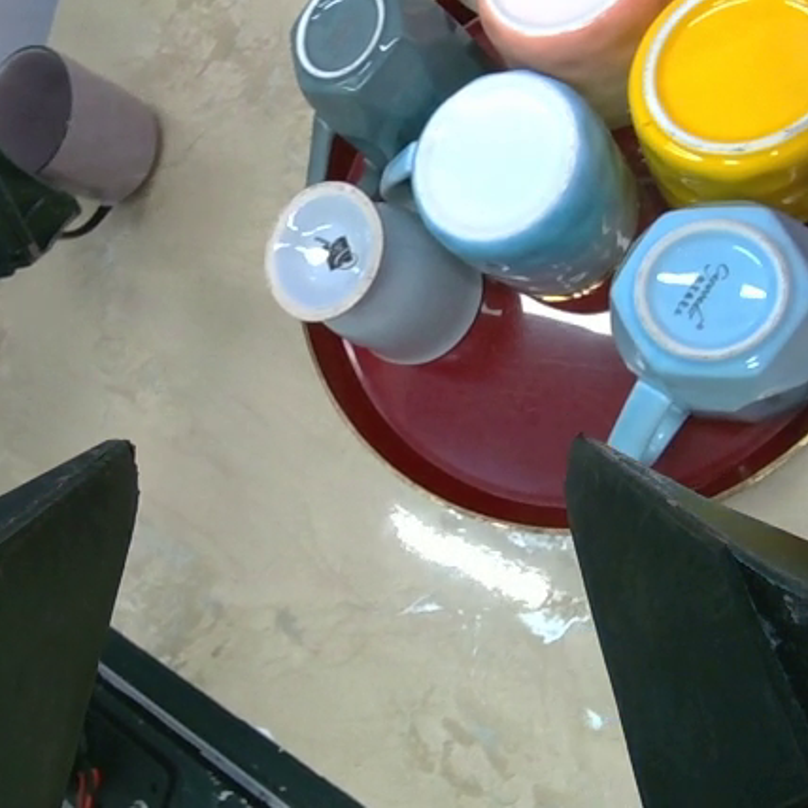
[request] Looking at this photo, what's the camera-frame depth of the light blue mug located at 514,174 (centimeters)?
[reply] Approximately 30 cm.
